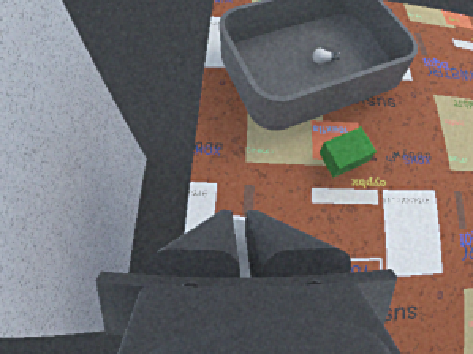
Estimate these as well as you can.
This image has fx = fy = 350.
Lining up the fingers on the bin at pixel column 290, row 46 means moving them 0.105 m right and 0.119 m up.
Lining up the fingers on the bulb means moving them 0.151 m right and 0.103 m up.
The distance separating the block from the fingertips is 0.304 m.
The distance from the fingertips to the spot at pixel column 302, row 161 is 0.312 m.
